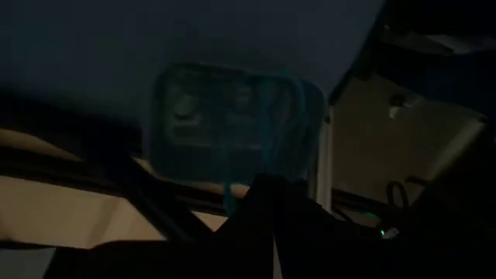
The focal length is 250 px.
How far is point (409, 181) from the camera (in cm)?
167.8
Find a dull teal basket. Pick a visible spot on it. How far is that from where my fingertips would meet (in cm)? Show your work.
Where the fingertips would meet: at (273, 185), depth ≈ 11.0 cm
Dull teal basket: at (232, 123), depth ≈ 26.0 cm
Ahead = object depth − fingertip depth = 26.0 − 11.0 = 15.0 cm
Right of the fingertips ≈ -2.9 cm
Down from the fingertips ≈ -3.8 cm
Straight-line distance = √(ahead² + right² + down²) = √(15.0² + (-2.9)² + (-3.8)²) = 15.7 cm
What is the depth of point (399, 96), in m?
1.29
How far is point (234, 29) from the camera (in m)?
0.23
